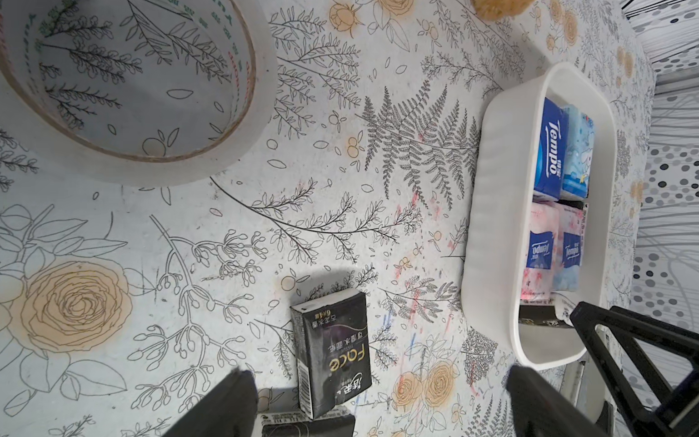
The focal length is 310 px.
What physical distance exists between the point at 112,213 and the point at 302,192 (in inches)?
3.75

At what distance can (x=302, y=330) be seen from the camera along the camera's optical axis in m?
0.186

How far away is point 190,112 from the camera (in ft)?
0.550

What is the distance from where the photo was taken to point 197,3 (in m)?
0.151

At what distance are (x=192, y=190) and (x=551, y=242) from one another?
264 millimetres

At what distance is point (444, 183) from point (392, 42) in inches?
4.56

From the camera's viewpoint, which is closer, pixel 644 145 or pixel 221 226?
pixel 221 226

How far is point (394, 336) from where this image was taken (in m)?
0.249

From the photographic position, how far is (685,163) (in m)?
0.545

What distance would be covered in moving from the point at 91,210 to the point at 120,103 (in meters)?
0.048

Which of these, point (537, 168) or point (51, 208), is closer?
point (51, 208)

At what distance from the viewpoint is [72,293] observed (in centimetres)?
15.1

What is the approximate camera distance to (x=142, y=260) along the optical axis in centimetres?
16.3

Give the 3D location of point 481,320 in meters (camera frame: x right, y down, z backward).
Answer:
(0.114, 0.082, -0.257)

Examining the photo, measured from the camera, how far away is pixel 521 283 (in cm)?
22.3

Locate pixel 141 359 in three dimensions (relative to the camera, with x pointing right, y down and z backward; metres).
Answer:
(-0.103, 0.066, -0.166)

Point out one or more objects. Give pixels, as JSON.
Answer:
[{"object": "clear tape roll", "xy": [259, 89]}]

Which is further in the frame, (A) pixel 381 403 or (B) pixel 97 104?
(A) pixel 381 403
